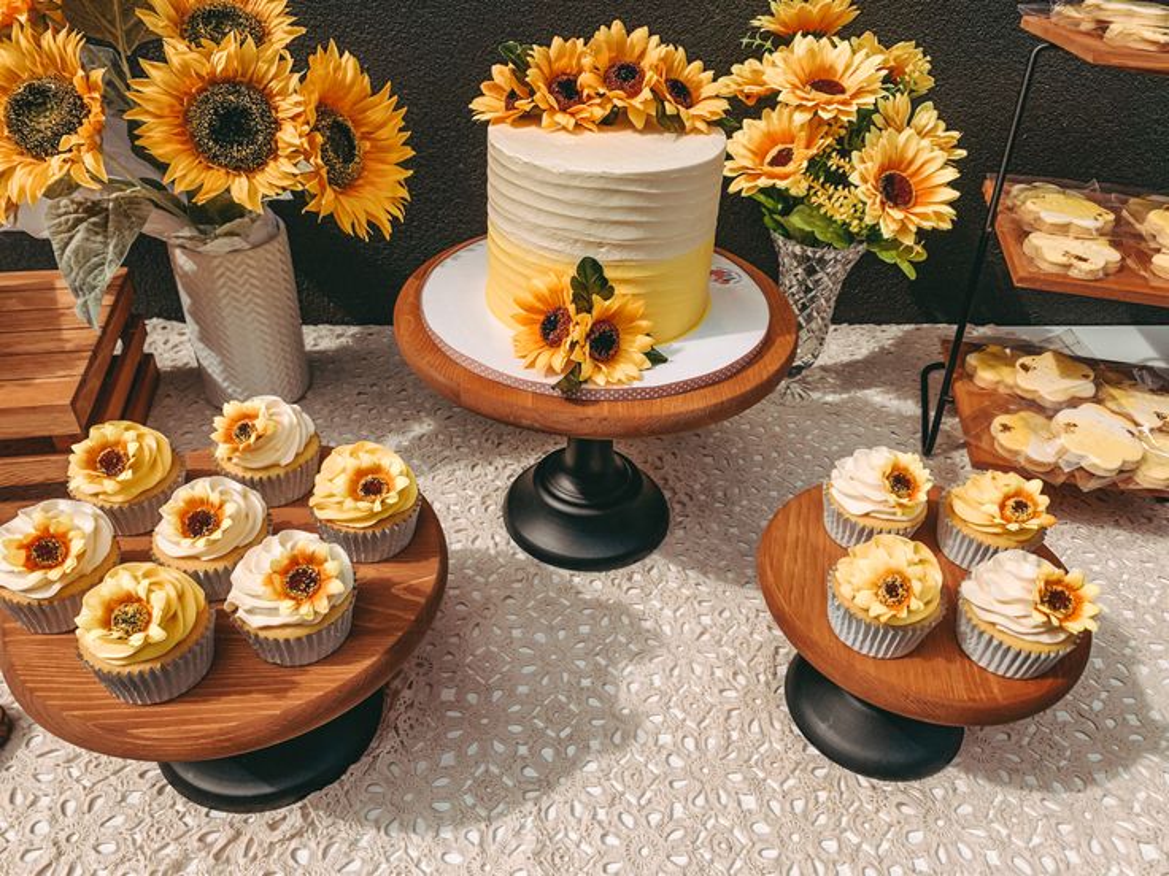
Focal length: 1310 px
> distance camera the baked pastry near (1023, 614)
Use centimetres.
75.7 centimetres
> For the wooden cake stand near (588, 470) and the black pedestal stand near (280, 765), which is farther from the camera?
The wooden cake stand
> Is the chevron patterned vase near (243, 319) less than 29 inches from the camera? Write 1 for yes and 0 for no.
0
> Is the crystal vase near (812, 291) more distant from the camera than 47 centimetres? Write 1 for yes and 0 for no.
1
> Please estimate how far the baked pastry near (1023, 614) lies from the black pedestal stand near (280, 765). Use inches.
18.2 inches
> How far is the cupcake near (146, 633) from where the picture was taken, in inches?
28.0 inches
